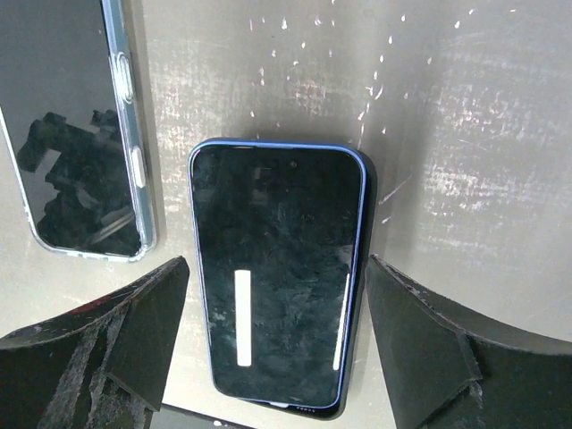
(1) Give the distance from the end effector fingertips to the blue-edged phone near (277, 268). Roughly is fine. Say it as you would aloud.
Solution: two millimetres
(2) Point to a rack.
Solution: rack not visible
